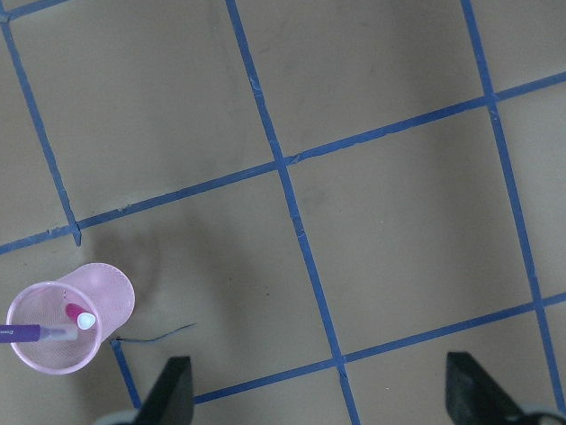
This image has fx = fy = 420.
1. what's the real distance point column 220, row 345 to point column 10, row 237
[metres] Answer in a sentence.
Measured in 3D, the distance from point column 220, row 345 to point column 10, row 237 is 0.273 metres.
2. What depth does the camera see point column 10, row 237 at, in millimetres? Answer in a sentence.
Along the camera's viewing axis, point column 10, row 237 is 483 millimetres out.
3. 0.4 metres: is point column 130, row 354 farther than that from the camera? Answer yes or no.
Yes.
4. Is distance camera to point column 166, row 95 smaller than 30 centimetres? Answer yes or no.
No.
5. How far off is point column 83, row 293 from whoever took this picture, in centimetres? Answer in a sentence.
The z-distance from the camera to point column 83, row 293 is 39.0 centimetres.
